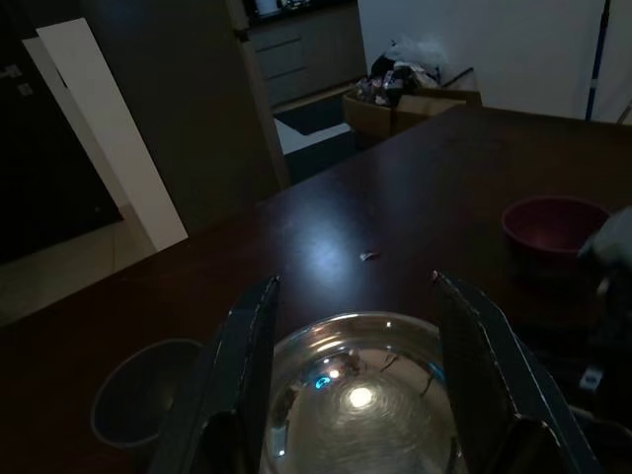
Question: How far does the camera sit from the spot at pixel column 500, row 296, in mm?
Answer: 422 millimetres

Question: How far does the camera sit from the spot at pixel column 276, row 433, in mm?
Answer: 290 millimetres

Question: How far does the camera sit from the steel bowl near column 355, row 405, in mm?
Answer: 290 millimetres

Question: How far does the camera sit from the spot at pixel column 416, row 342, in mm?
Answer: 312 millimetres

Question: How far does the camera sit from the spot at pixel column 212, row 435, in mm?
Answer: 66 millimetres

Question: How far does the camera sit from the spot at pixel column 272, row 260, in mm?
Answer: 555 millimetres

